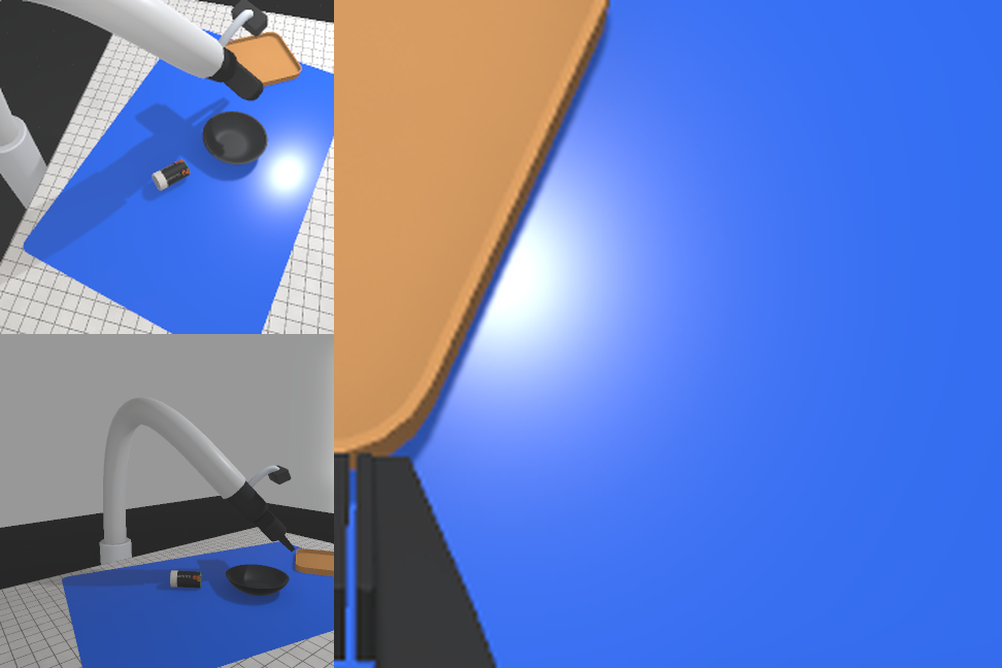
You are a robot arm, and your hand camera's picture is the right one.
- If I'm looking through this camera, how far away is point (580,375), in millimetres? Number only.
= 221
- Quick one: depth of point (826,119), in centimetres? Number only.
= 25.3
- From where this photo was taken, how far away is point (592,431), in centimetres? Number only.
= 21.8
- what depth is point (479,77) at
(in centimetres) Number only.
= 24.0
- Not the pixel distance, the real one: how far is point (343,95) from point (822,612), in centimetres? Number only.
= 14.4
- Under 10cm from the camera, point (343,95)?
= No.
